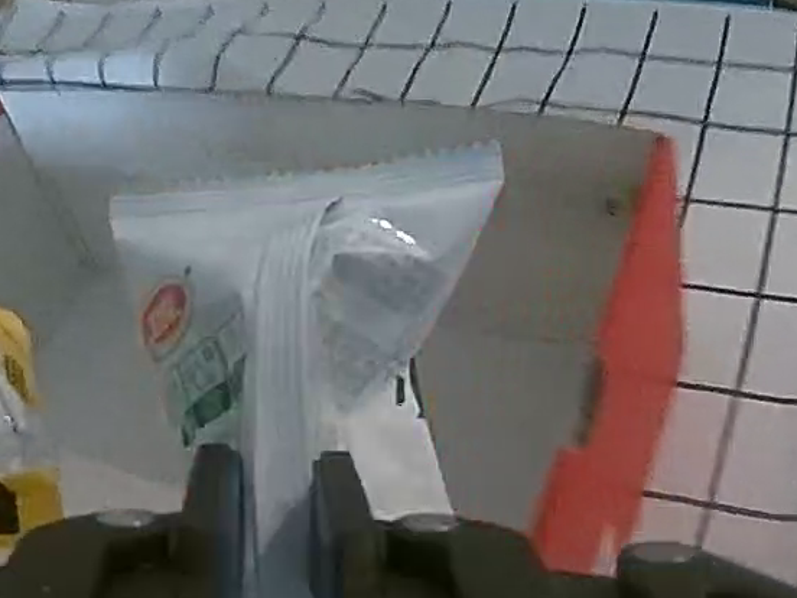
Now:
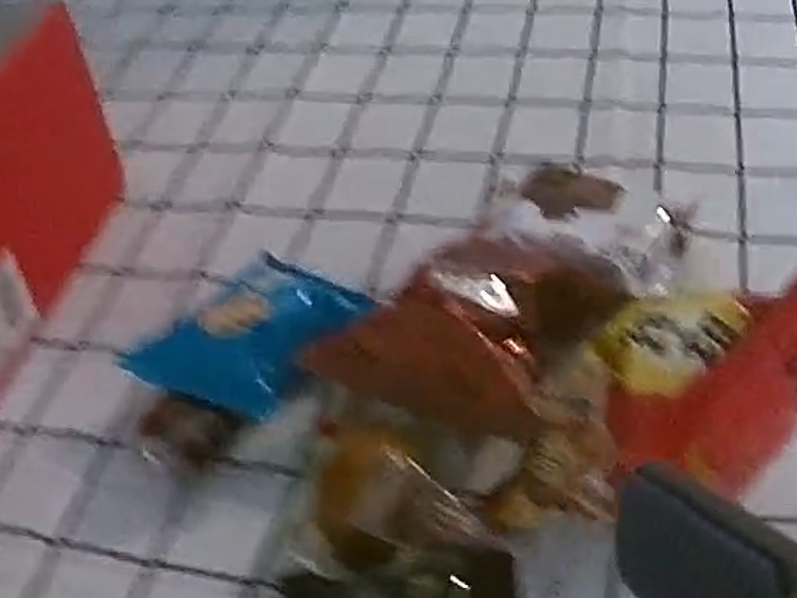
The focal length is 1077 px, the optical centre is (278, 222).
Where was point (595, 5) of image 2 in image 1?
out of view
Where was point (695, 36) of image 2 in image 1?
out of view
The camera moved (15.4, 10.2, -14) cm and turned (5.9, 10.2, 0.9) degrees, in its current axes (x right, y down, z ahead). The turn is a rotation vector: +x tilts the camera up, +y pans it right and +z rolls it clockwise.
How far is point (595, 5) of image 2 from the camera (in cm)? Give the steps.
Match in image 1: out of view, so can't triangulate
Depth by eye ≈ 57.4 cm
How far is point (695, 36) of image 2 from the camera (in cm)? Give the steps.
Match in image 1: out of view, so can't triangulate
Depth by eye ≈ 53.3 cm
